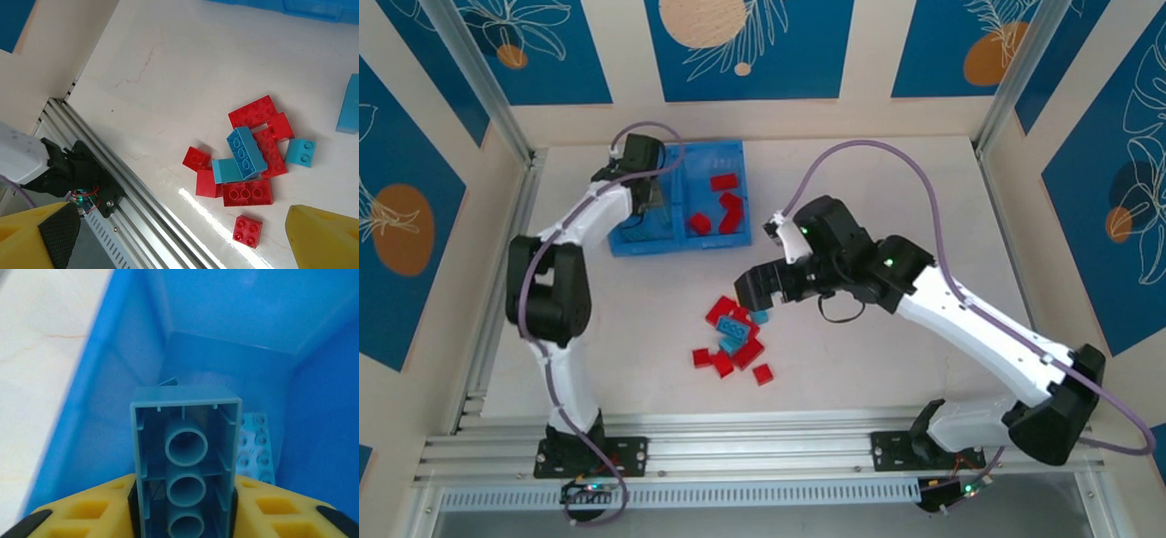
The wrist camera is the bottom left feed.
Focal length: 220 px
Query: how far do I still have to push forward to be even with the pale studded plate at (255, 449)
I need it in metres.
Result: 0.075 m.
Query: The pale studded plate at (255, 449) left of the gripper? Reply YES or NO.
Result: NO.
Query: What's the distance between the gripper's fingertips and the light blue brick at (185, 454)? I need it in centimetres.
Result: 2.4 cm.
